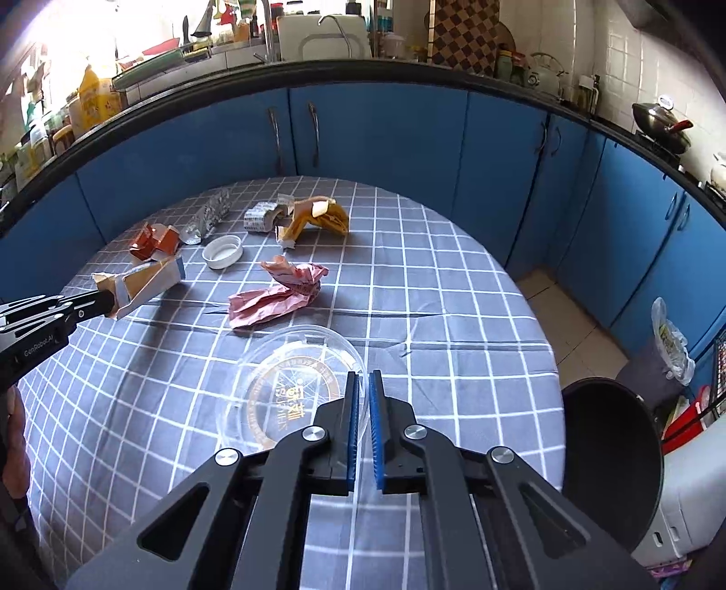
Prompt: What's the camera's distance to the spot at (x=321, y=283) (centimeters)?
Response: ~21.9 centimeters.

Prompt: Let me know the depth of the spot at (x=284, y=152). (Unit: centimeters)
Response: ~39.5 centimeters.

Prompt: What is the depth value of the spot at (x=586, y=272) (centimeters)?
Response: ~92.5 centimeters.

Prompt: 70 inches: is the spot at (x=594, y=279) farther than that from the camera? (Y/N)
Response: N.

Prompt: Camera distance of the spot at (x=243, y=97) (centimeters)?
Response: ~29.8 centimeters.

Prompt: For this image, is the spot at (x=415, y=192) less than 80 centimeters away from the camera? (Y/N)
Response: Y.

